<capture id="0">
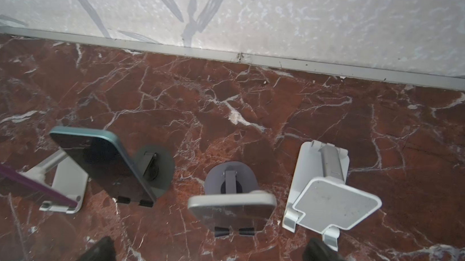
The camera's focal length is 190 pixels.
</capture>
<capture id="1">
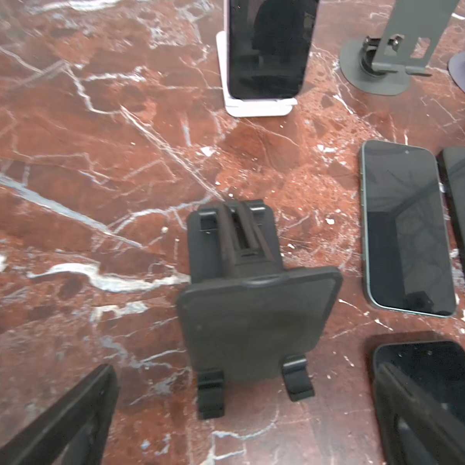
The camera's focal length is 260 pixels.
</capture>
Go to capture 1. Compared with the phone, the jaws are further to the left in the image.
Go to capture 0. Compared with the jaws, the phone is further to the left in the image.
